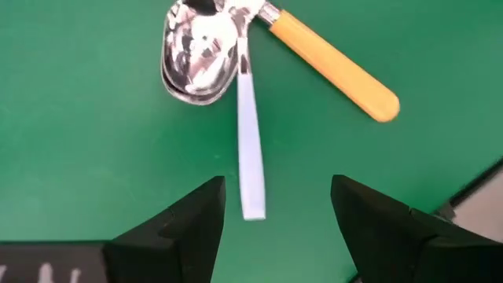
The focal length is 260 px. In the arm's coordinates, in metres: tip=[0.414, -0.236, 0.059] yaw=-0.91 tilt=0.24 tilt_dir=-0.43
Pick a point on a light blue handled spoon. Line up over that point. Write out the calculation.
Light blue handled spoon: at (245, 149)
Where the gripper would land: (256, 159)
Error right in the picture ≈ -0.006 m
Error up in the picture ≈ 0.006 m
Picture right, in the arm's axes = (cos(yaw), sin(yaw)) = (cos(-0.91), sin(-0.91)) = (0.614, -0.790)
Picture up, in the arm's axes = (-sin(yaw), cos(yaw)) = (0.790, 0.614)
Move = error right × picture right + error up × picture up = -0.006 × (0.614, -0.790) + 0.006 × (0.790, 0.614) = (0.001, 0.008) m
Target = tip + move = (0.414, -0.236) + (0.001, 0.008) = (0.415, -0.228) m
Distance to move = √(0.001² + 0.008²) = 0.008 m
Lined up before the move (within 0.02 m)? 0.008 < 0.02, so yes
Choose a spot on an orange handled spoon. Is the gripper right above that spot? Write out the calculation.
Orange handled spoon: at (330, 63)
Where the gripper would land: (256, 159)
Error right in the picture ≈ 0.044 m
Error up in the picture ≈ 0.055 m
Picture right, in the arm's axes = (cos(yaw), sin(yaw)) = (cos(-0.91), sin(-0.91)) = (0.614, -0.790)
Picture up, in the arm's axes = (-sin(yaw), cos(yaw)) = (0.790, 0.614)
Move = error right × picture right + error up × picture up = 0.044 × (0.614, -0.790) + 0.055 × (0.790, 0.614) = (0.070, -0.001) m
Target = tip + move = (0.414, -0.236) + (0.070, -0.001) = (0.484, -0.237) m
Distance to move = √(0.070² + (-0.001)²) = 0.070 m
Lined up (within 0.02 m)? 0.070 ≥ 0.02, so no
